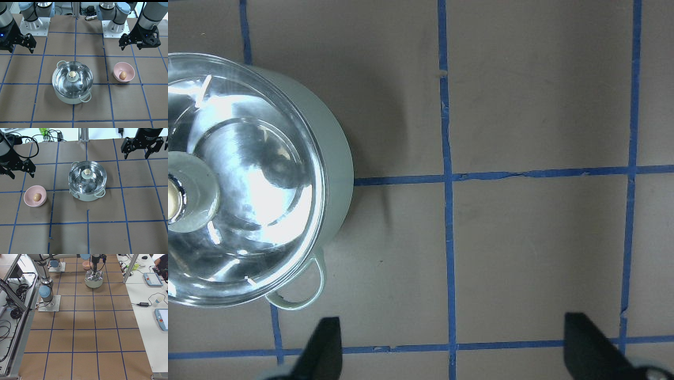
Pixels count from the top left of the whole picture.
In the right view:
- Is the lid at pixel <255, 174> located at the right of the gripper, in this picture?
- No.
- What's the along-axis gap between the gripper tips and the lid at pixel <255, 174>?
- Roughly 28.2 cm.
